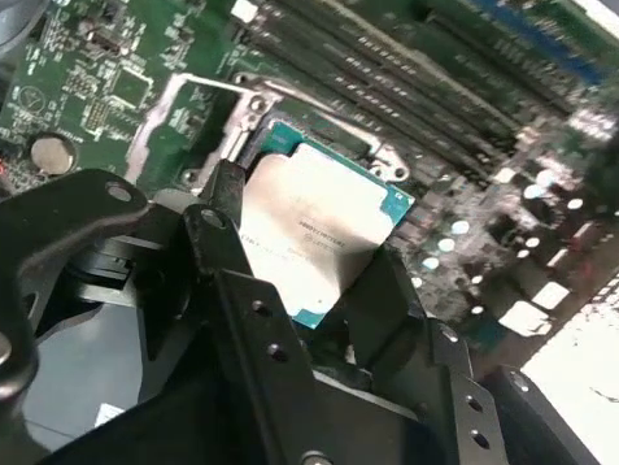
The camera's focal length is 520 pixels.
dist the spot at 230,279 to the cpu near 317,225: 60 mm
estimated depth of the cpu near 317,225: 146 mm
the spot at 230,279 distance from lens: 89 mm
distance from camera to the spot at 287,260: 152 mm
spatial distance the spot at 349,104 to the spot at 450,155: 60 mm
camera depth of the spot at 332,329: 319 mm
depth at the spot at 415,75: 255 mm
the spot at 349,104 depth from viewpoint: 259 mm
